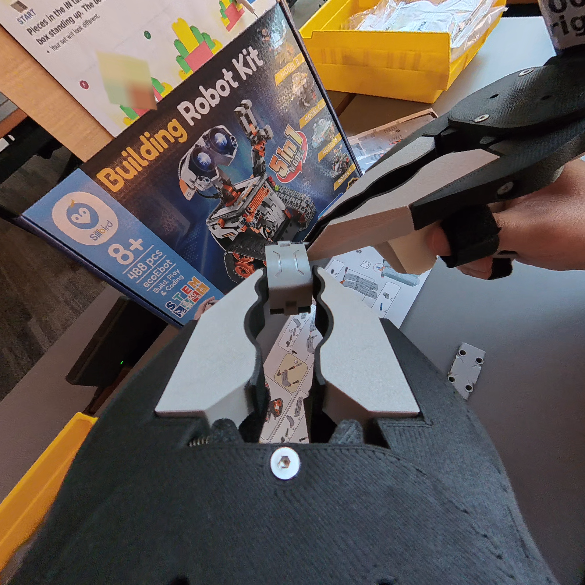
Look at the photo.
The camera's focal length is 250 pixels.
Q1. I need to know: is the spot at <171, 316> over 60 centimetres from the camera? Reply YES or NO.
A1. NO

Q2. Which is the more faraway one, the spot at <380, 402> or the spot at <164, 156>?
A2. the spot at <164, 156>

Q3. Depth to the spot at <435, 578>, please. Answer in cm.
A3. roughly 3.7 centimetres

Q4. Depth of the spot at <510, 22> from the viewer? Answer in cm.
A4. roughly 47.4 centimetres

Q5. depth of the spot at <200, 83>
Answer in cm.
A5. roughly 23.1 centimetres

